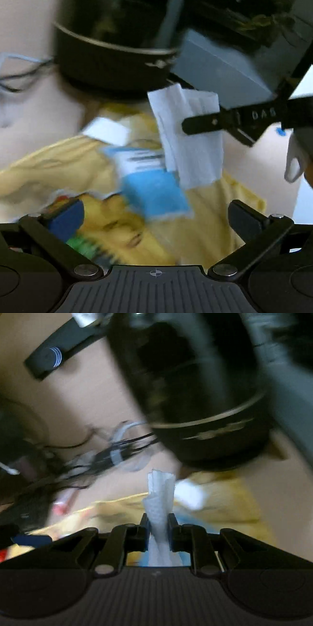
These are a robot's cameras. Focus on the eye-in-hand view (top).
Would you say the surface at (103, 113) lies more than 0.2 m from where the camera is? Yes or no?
yes

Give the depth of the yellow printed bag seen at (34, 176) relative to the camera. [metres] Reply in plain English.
The yellow printed bag seen at (34, 176) is at a depth of 0.268 m.

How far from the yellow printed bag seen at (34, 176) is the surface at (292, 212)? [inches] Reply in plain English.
The vector from the surface at (292, 212) to the yellow printed bag seen at (34, 176) has a length of 16.5 in.

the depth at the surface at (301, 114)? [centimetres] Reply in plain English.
The surface at (301, 114) lies at roughly 16.6 cm from the camera.

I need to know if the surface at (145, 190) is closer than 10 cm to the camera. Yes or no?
no

